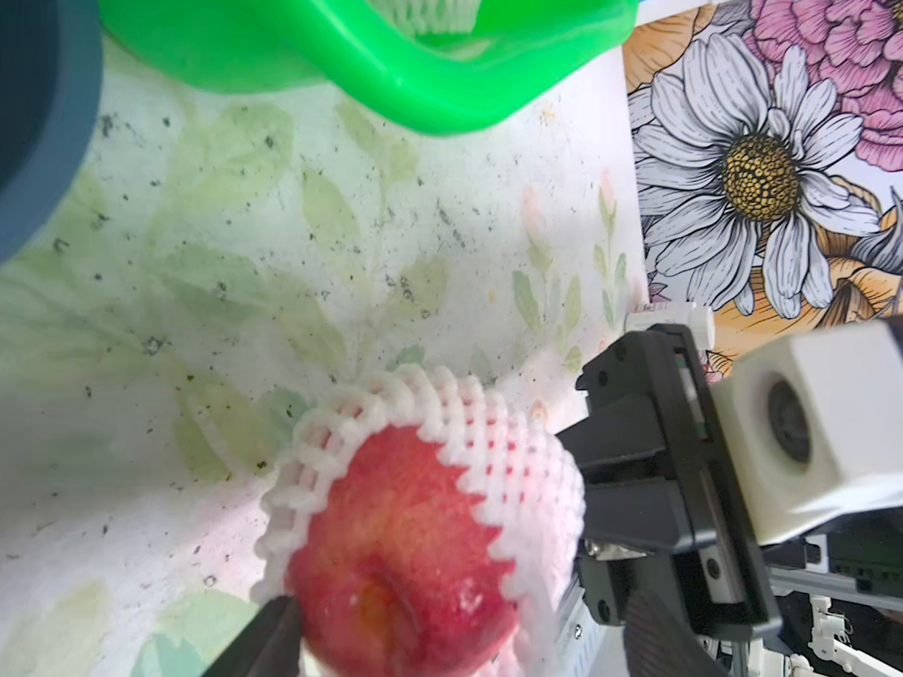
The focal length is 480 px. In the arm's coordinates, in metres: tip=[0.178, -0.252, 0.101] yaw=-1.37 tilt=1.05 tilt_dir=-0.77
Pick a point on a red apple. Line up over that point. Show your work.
Red apple: pixel (395, 576)
Going straight down, the gripper lands at: (467, 623)
Gap right in the picture ~ -0.008 m
Gap up in the picture ~ 0.009 m
Picture right, in the arm's axes = (cos(yaw), sin(yaw)) = (cos(-1.37), sin(-1.37)) = (0.199, -0.980)
Picture up, in the arm's axes = (-sin(yaw), cos(yaw)) = (0.980, 0.199)
Move = gap right * picture right + gap up * picture up = -0.008 * (0.199, -0.980) + 0.009 * (0.980, 0.199) = (0.007, 0.010) m
Goal = tip + move = (0.178, -0.252) + (0.007, 0.010) = (0.185, -0.242) m
Length of the move = sqrt(0.007**2 + 0.010**2) = 0.012 m
Already lined up (within 0.02 m)? 0.012 < 0.02, so yes
